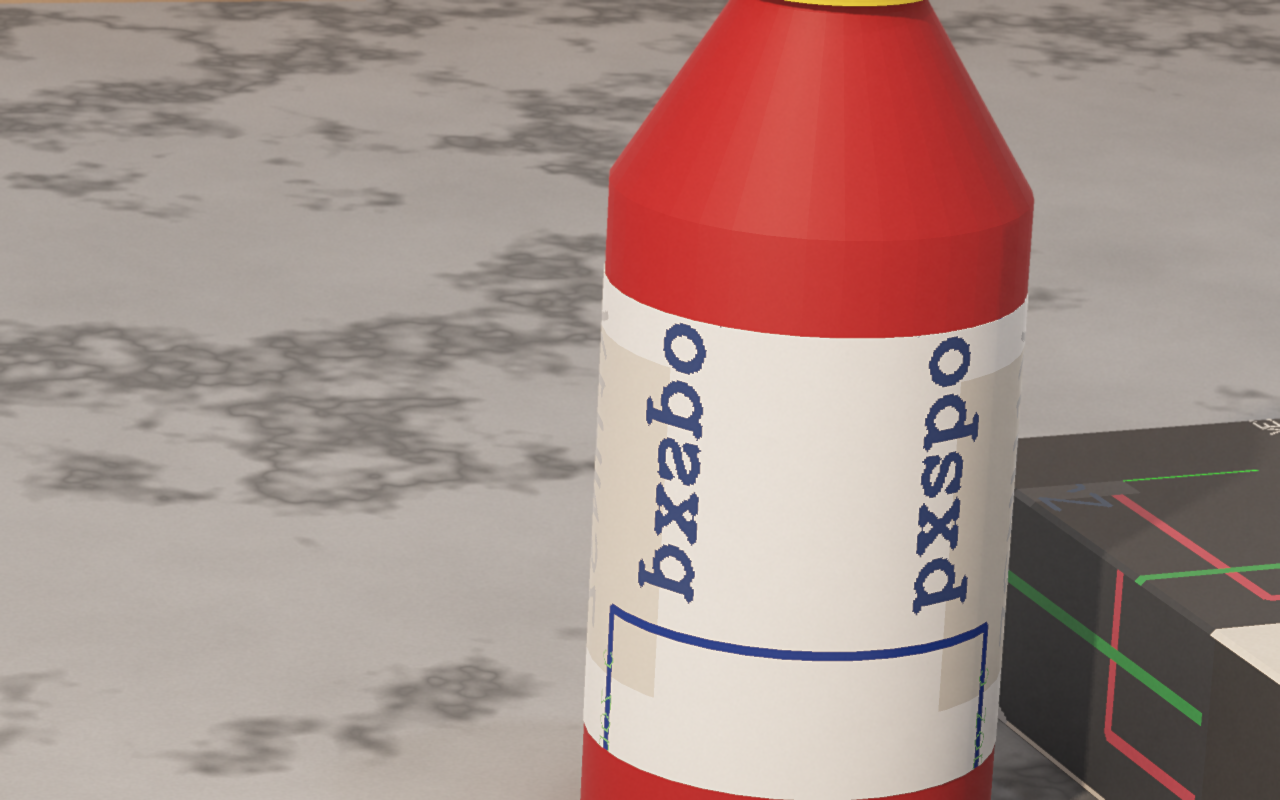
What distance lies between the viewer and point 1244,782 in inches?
26.90

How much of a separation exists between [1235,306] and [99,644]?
304mm

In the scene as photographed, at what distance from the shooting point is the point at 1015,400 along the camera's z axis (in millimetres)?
687

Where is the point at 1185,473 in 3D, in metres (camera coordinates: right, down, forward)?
(0.084, 0.011, 0.758)

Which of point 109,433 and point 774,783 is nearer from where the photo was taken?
point 774,783

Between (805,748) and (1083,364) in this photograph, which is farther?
(1083,364)

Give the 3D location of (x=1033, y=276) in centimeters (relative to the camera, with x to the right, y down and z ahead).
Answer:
(8.0, -2.5, 100.4)

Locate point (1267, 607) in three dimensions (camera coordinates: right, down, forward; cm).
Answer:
(8.9, 2.9, 70.0)

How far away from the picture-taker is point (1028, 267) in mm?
685

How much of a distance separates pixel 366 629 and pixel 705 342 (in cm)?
13.5

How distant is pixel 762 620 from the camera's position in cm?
67.5

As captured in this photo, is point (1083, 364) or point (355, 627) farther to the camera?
point (1083, 364)

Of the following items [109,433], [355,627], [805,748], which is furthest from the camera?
[109,433]

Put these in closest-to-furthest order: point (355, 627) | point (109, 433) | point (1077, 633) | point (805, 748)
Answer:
point (805, 748) → point (1077, 633) → point (355, 627) → point (109, 433)

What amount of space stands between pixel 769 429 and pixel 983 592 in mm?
43

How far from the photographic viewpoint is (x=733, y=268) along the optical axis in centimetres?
66.2

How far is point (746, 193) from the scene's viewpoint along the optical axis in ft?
2.17

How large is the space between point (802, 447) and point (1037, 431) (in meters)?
0.24

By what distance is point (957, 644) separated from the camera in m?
0.69

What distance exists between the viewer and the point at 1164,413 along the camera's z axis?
0.92 metres

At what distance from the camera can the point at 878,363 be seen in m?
0.66

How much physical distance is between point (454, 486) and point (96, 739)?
0.449ft

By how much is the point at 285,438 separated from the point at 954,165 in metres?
0.24
